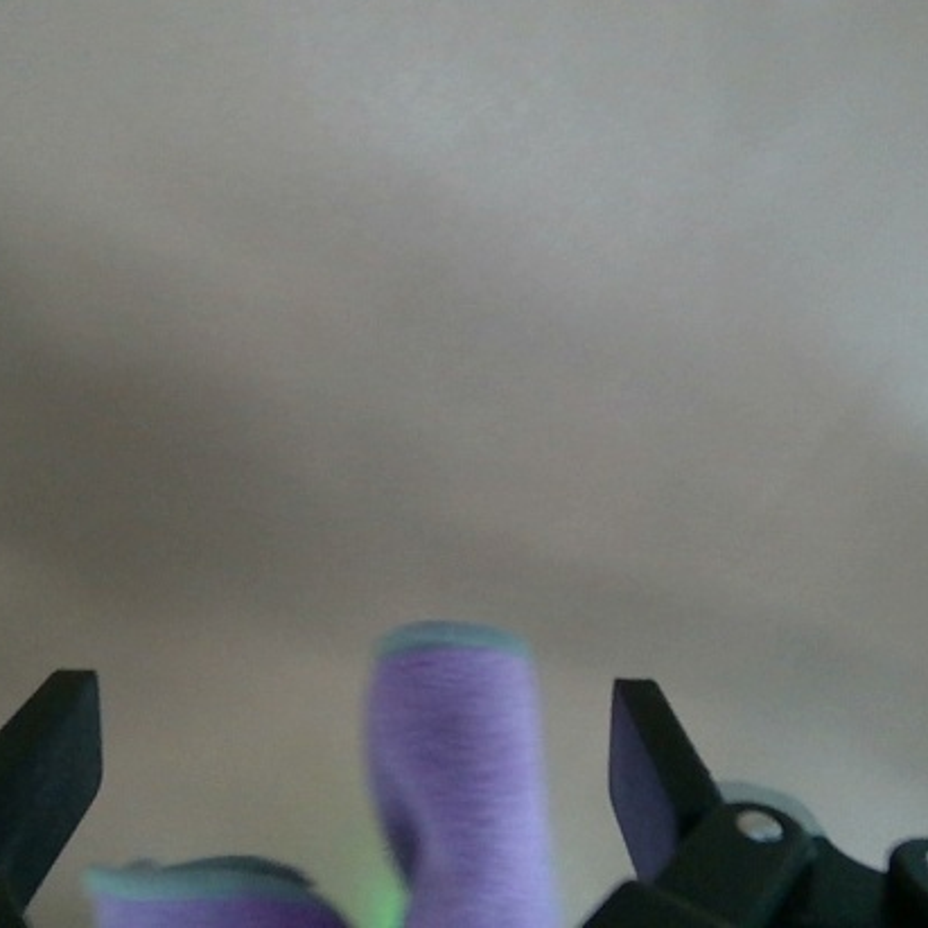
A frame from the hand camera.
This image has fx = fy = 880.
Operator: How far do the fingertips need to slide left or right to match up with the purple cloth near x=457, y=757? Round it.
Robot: 1 inch to the right.
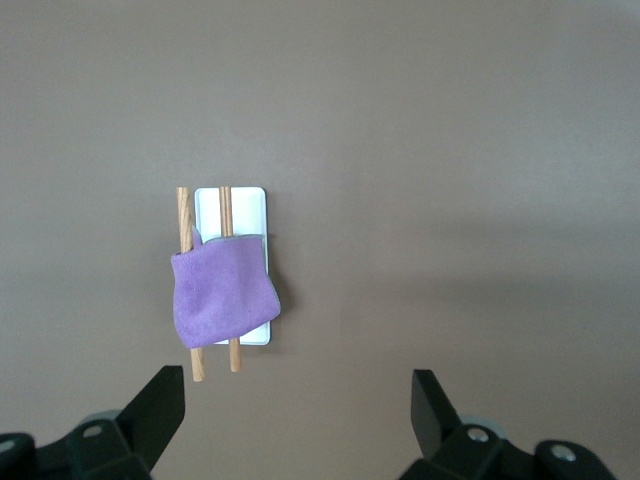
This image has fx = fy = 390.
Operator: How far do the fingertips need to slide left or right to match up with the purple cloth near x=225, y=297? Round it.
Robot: 4 inches to the left.
